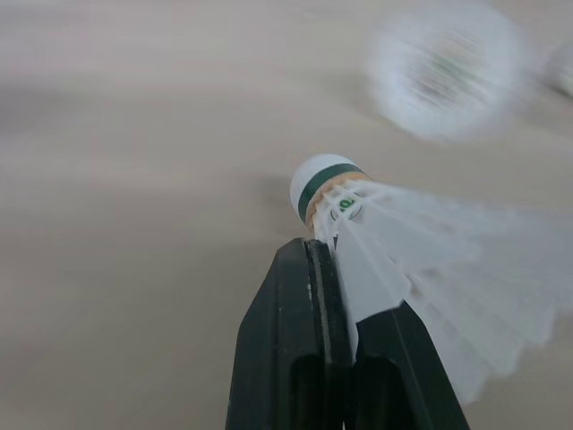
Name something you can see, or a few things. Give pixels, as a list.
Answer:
- gripped white-skirted shuttlecock [394, 243]

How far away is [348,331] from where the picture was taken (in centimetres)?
6.3

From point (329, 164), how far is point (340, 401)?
0.081 m

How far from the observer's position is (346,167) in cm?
12.1

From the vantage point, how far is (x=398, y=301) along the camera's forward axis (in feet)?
0.214

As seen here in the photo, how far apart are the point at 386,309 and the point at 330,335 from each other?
0.037 ft

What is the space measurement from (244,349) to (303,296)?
1.4cm

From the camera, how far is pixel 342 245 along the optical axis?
0.084 metres

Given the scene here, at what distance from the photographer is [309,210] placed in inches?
4.52

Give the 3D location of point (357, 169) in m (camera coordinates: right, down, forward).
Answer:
(0.024, -0.016, 0.123)

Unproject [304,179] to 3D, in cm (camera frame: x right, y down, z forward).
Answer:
(0.6, -1.3, 12.3)

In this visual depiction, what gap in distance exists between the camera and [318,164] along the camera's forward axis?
0.126 metres

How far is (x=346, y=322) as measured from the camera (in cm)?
6.4

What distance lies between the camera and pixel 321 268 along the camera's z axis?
0.242 ft
